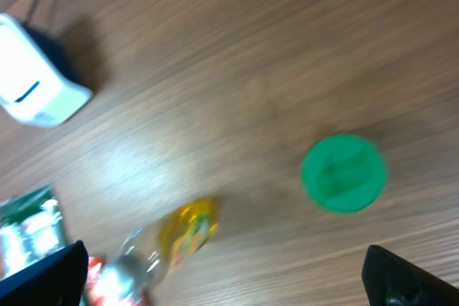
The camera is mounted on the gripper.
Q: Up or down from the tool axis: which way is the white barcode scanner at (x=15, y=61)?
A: Up.
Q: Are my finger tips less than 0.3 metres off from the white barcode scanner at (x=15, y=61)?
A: No.
